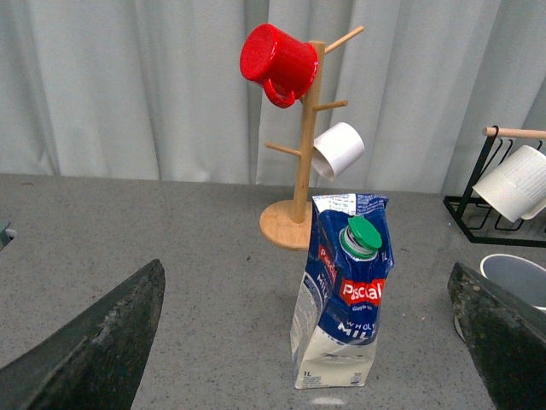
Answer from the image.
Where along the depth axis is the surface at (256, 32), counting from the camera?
~396 mm.
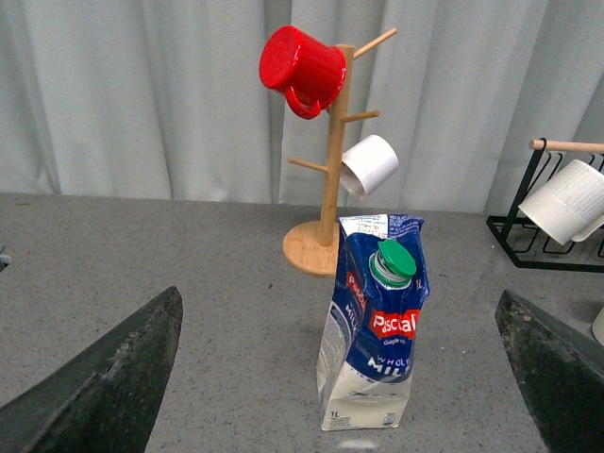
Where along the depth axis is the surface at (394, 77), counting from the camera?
~567 mm.
